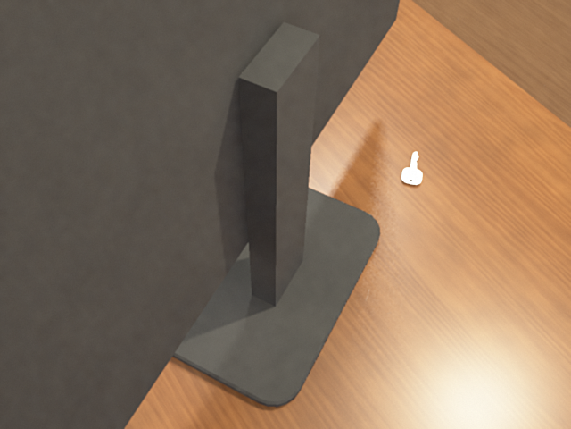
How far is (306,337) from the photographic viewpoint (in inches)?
22.09

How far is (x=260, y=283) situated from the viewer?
55.7 centimetres

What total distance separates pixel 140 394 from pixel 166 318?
0.059m

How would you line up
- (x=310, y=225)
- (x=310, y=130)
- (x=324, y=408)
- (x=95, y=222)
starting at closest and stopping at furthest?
(x=95, y=222) < (x=310, y=130) < (x=324, y=408) < (x=310, y=225)

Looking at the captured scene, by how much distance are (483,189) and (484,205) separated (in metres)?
0.021

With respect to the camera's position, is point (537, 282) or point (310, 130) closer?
point (310, 130)

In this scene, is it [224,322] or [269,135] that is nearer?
[269,135]

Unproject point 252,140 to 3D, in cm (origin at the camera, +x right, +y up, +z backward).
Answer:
(-2.1, 4.7, -40.1)

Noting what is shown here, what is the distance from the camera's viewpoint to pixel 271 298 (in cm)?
56.9

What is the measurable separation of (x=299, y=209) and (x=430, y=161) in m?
0.238

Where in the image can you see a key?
(412,173)

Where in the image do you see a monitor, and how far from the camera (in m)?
[170,197], 0.348 m

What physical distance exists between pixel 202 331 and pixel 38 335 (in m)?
0.288

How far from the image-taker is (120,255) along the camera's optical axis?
0.322 meters

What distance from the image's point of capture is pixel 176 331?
442 millimetres

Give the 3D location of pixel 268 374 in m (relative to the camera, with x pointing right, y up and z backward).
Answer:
(-0.015, -0.136, -0.542)

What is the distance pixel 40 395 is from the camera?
305 mm

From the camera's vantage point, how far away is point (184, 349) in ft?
1.815

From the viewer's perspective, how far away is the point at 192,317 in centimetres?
46.2
